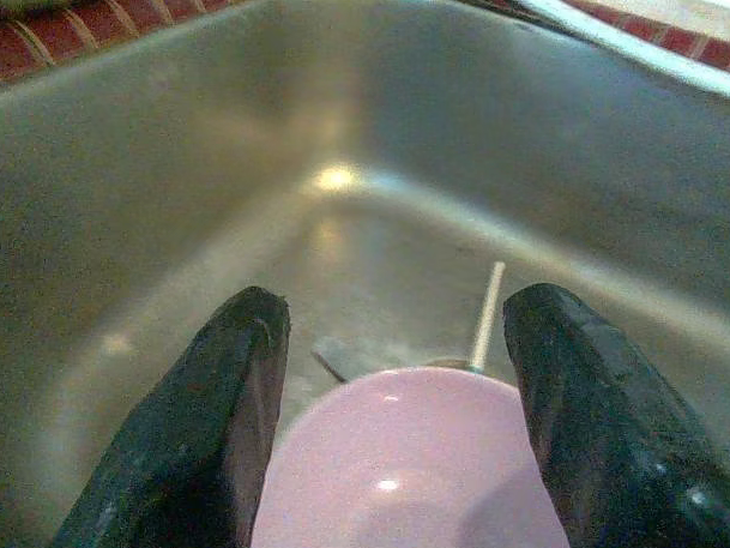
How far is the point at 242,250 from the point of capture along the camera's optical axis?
29.0cm

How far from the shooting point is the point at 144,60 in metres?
0.199

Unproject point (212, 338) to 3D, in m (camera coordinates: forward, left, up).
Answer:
(0.076, 0.024, -0.010)

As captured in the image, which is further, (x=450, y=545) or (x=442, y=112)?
(x=442, y=112)

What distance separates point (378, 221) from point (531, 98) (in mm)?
122

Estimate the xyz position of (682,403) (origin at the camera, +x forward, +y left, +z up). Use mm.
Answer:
(62, -41, -17)

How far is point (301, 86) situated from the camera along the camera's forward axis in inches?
11.23

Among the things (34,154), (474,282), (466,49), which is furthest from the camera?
(474,282)

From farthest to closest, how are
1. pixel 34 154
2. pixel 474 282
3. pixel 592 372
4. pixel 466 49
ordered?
1. pixel 474 282
2. pixel 466 49
3. pixel 34 154
4. pixel 592 372

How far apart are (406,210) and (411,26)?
116 millimetres

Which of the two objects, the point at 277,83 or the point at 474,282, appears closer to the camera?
the point at 277,83

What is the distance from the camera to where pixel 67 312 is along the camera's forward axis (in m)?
0.212

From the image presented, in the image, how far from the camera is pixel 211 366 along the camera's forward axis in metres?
0.069

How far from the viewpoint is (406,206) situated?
338mm

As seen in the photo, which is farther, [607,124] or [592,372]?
[607,124]

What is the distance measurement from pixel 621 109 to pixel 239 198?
21.6 centimetres

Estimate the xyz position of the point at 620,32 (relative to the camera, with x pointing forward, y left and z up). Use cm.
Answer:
(23.4, -12.4, 11.7)

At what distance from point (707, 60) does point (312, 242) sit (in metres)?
0.228

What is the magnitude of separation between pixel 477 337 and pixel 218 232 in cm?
16.6

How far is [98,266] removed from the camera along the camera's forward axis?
22.0cm

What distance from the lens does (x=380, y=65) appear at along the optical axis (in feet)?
0.944

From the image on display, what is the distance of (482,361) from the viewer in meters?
0.282

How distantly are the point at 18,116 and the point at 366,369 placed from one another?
190 mm
